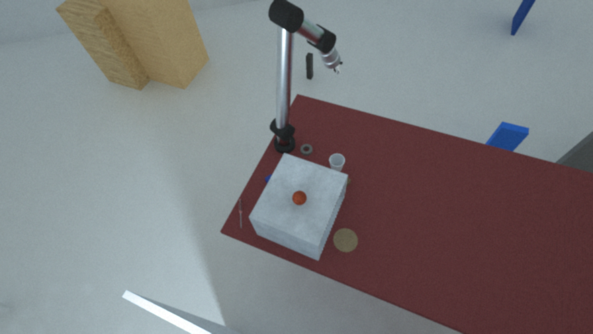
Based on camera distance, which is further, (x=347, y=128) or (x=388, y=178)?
(x=347, y=128)

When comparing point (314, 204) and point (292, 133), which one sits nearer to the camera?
point (314, 204)

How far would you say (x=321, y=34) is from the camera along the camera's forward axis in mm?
1240

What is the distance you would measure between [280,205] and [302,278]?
109.2 centimetres

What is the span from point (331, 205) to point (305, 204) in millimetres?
103

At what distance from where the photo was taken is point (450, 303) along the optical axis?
3.949 feet

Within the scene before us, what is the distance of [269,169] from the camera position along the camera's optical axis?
1567 mm

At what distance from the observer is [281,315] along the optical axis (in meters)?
2.033

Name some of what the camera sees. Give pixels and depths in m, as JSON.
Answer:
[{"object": "cup", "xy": [337, 162], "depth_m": 1.543}, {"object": "coaster", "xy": [345, 240], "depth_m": 1.353}, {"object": "ball", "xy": [299, 197], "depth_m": 1.194}]

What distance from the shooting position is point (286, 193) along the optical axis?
126.8cm

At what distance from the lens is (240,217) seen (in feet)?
4.702

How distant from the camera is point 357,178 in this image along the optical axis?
4.954 feet

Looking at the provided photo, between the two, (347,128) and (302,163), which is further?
(347,128)

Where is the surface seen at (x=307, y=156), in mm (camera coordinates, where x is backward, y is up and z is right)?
(-1594, 55, 55)

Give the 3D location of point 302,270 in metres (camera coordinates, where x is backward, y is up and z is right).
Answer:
(-2.171, -0.713, 0.043)

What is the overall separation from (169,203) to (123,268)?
1.806 ft

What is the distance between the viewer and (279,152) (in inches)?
63.23

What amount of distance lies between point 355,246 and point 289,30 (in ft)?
2.902
